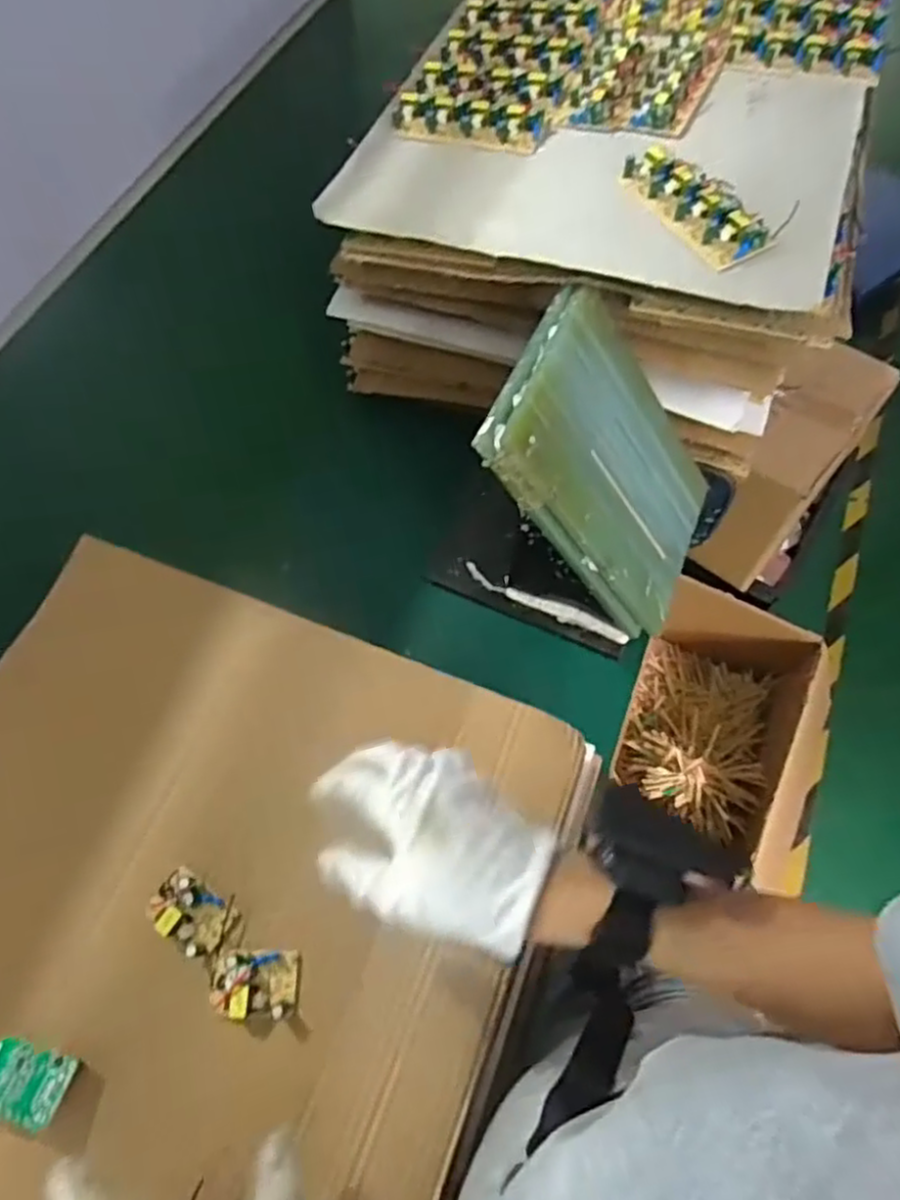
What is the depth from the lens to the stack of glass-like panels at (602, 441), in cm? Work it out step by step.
Opposite edges: (569, 286), (652, 635)
Real span across the view ≈ 30.3 cm
Span in the image = √((652 - 569)² + (635 - 286)²) = 359 px
Focal length ≈ 700 px
Distance from the camera = focal length × real span / span in the image = 700 × 30.3 / 359 = 59.1 cm
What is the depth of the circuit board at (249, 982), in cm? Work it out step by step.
Opposite edges: (210, 986), (300, 986)
Real span across the view ≈ 5.4 cm
Span in the image = 300 - 210 = 90 px
Distance from the camera = focal length × real span / span in the image = 700 × 5.4 / 90 = 42.0 cm
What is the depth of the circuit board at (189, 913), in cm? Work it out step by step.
Opposite edges: (157, 891), (231, 940)
Real span across the view ≈ 5.5 cm
Span in the image = √((231 - 157)² + (940 - 891)²) = 89 px
Distance from the camera = focal length × real span / span in the image = 700 × 5.5 / 89 = 43.3 cm
